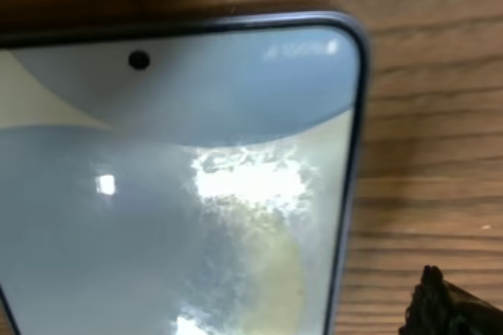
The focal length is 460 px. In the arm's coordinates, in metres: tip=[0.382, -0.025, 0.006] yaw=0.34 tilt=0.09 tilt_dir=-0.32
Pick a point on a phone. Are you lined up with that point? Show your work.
Phone: pixel (147, 147)
Spot straight below the gripper: (196, 283)
Error right in the image ≈ -0.010 m
Error up in the image ≈ 0.035 m
Image right, in the arm's axes = (cos(yaw), sin(yaw)) = (cos(0.34), sin(0.34)) = (0.943, 0.333)
Image up, in the arm's axes = (-sin(yaw), cos(yaw)) = (-0.333, 0.943)
Move = error right × image right + error up × image up = -0.010 × (0.943, 0.333) + 0.035 × (-0.333, 0.943) = (-0.021, 0.030) m
Target = tip + move = (0.382, -0.025) + (-0.021, 0.030) = (0.361, 0.005) m
Length of the move = √((-0.021)² + 0.030²) = 0.037 m
Lined up (within 0.02 m)? 0.037 ≥ 0.02, so no
